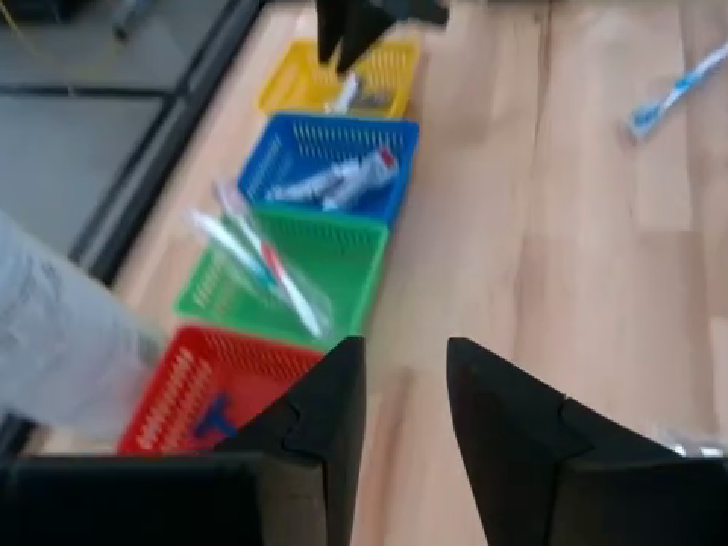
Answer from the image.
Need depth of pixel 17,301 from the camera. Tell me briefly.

Pixel 17,301 has a depth from the camera of 27.9 centimeters.

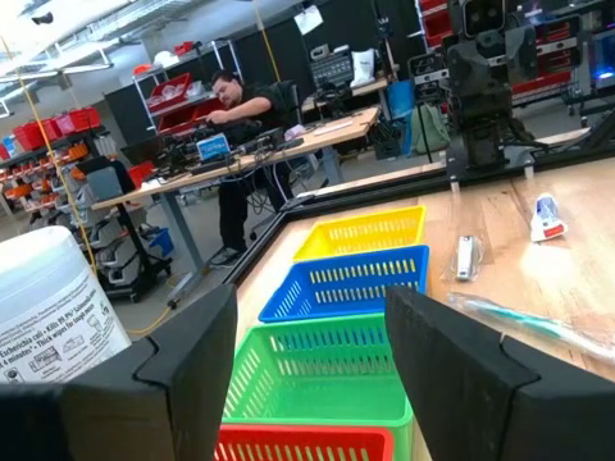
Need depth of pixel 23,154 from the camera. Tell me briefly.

Pixel 23,154 has a depth from the camera of 296.1 centimeters.

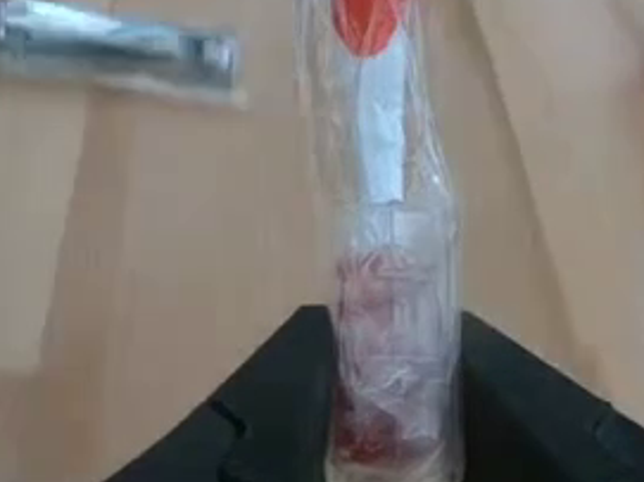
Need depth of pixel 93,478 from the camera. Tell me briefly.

Pixel 93,478 has a depth from the camera of 16.2 centimeters.

